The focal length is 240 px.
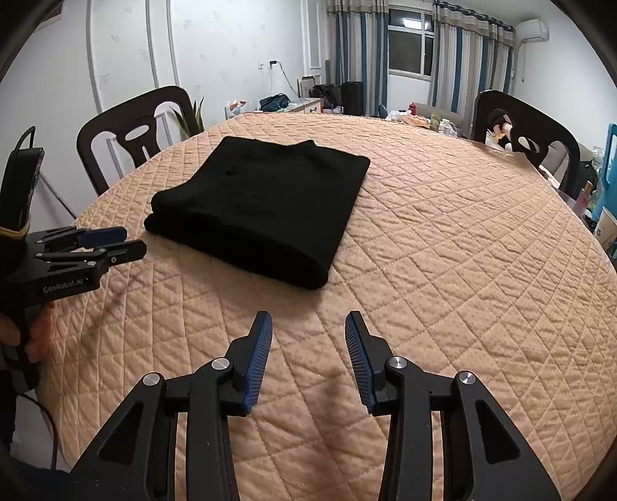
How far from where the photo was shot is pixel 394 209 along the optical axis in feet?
0.764

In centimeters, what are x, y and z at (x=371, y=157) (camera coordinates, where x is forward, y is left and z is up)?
(33.1, -9.9, 15.5)

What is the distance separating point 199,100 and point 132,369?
198.9cm

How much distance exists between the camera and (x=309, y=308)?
0.518 ft

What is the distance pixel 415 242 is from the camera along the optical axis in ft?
0.648

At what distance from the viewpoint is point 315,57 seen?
109.04 inches

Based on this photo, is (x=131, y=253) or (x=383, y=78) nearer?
(x=131, y=253)

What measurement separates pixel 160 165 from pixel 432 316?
0.505 meters

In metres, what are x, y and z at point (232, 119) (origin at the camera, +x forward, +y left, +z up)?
(0.597, 0.223, 0.416)

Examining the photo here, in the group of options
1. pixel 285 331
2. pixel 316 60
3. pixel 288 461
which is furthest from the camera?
pixel 316 60

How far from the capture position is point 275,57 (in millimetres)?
1991

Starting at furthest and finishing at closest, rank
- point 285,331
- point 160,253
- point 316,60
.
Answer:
point 316,60, point 160,253, point 285,331

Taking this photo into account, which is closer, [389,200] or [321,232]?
[321,232]

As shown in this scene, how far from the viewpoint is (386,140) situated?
0.398 metres

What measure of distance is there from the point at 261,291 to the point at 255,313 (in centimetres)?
1.8

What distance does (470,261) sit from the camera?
17.8cm

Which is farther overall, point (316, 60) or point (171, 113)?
point (316, 60)

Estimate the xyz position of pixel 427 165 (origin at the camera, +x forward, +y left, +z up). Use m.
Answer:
(0.319, -0.190, 0.147)

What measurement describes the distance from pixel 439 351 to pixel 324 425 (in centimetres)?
8.5

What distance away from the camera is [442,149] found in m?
0.379

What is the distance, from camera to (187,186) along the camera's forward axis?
0.761ft

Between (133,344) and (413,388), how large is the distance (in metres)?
0.183

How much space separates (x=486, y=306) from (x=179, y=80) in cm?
198.3
